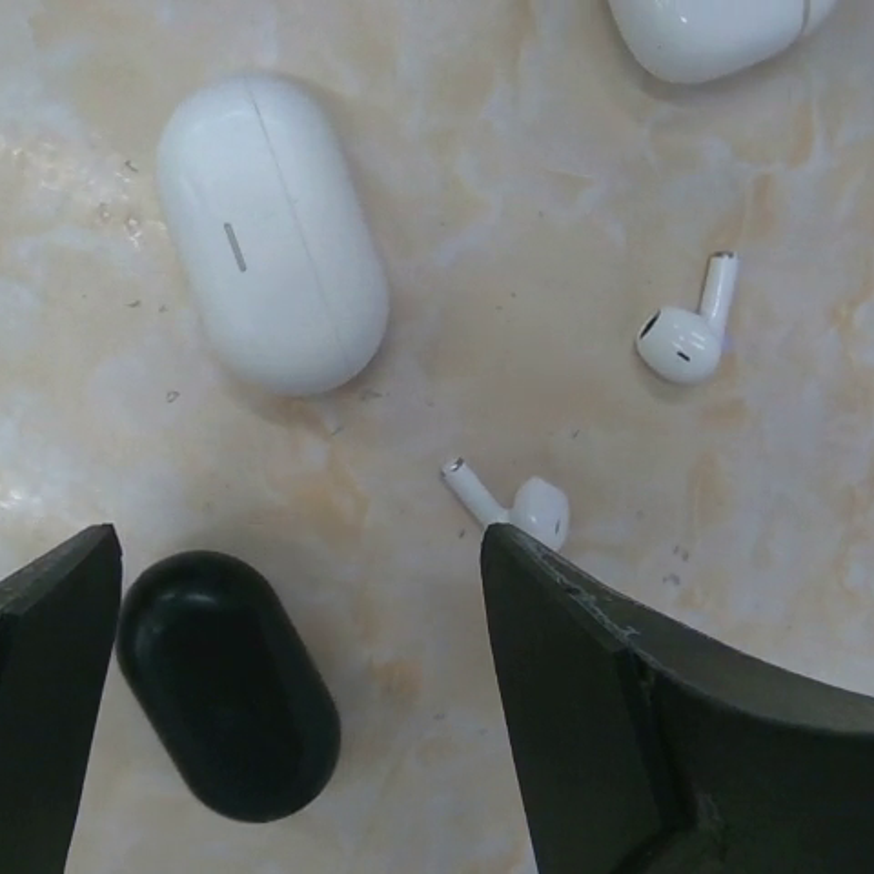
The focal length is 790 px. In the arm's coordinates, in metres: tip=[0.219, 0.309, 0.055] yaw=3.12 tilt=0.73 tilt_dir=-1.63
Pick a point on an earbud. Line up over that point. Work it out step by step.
Earbud: pixel (681, 335)
Spot straight below the gripper: (295, 503)
Error right in the picture ≈ 0.085 m
Error up in the picture ≈ 0.042 m
Picture right, in the arm's axes = (cos(yaw), sin(yaw)) = (cos(3.12), sin(3.12)) = (-1.000, 0.022)
Picture up, in the arm's axes = (-sin(yaw), cos(yaw)) = (-0.022, -1.000)
Move = error right · picture right + error up · picture up = 0.085 · (-1.000, 0.022) + 0.042 · (-0.022, -1.000) = (-0.086, -0.040) m
Target = tip + move = (0.219, 0.309) + (-0.086, -0.040) = (0.133, 0.269) m
Distance to move = √((-0.086)² + (-0.040)²) = 0.095 m
Already lined up (within 0.02 m)? 0.095 ≥ 0.02, so no
